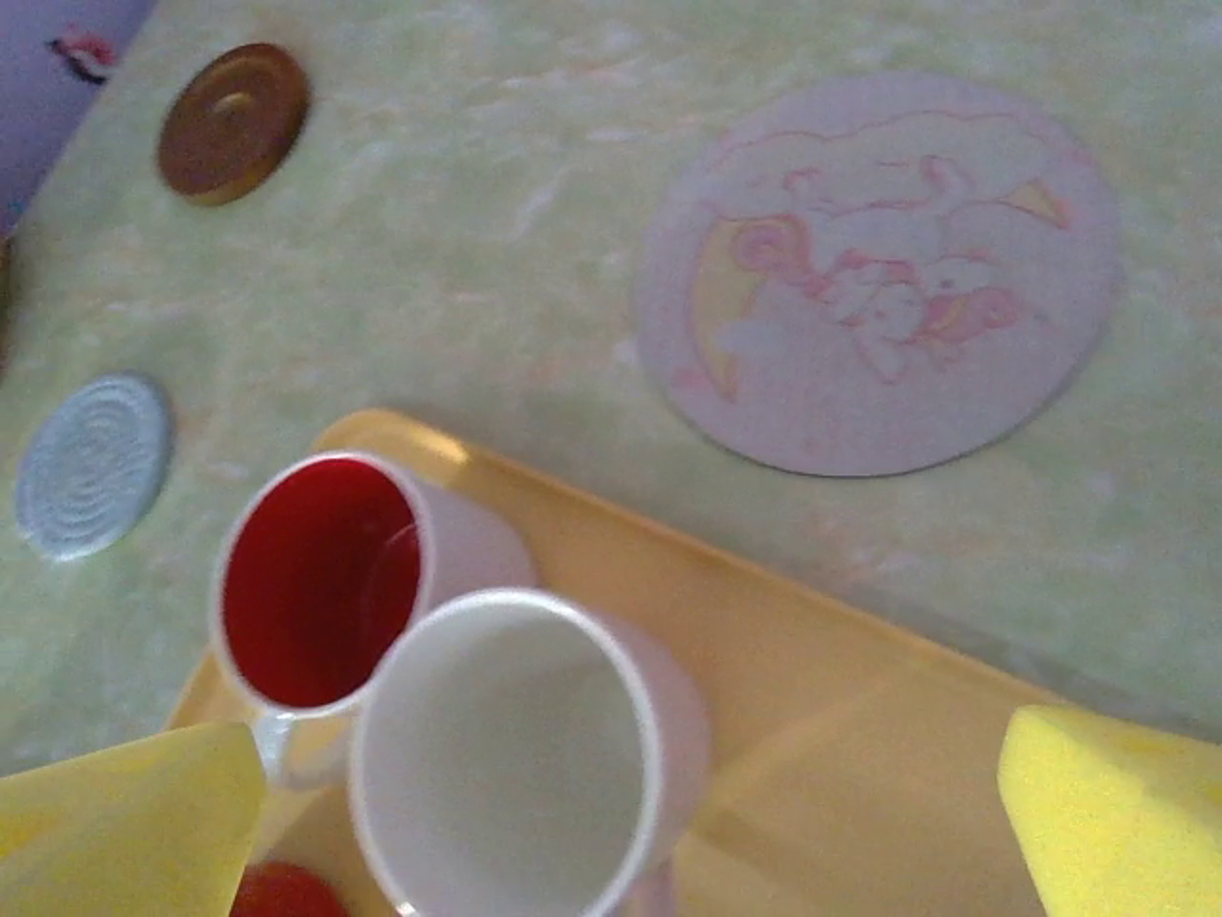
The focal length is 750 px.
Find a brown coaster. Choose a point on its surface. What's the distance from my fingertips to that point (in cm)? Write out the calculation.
Where the fingertips would meet: pixel (630, 751), depth ≈ 9.3 cm
Brown coaster: pixel (231, 121), depth ≈ 44.8 cm
Ahead = object depth − fingertip depth = 44.8 − 9.3 = 35.5 cm
Right of the fingertips ≈ -23.6 cm
Down from the fingertips ≈ -24.2 cm
Distance = √(ahead² + right² + down²) = √(35.5² + (-23.6)² + (-24.2)²) = 49.0 cm
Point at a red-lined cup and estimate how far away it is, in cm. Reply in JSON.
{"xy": [316, 574], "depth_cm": 28.1}
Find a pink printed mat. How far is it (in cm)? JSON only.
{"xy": [879, 268], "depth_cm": 28.9}
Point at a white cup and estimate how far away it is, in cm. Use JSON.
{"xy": [501, 765], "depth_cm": 23.0}
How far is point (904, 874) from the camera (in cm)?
22.6
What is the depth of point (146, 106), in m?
0.499
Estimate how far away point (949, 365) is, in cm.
26.9
